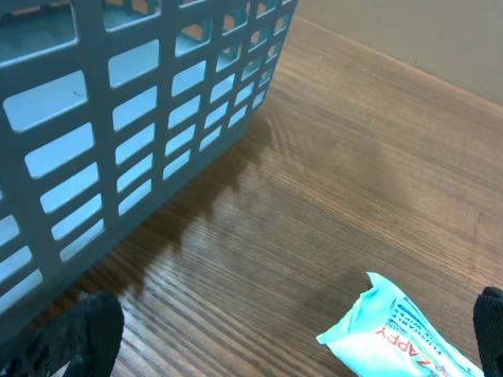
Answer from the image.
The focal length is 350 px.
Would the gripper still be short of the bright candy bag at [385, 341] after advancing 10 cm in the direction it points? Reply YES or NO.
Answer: NO.
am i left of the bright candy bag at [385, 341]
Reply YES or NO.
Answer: YES.
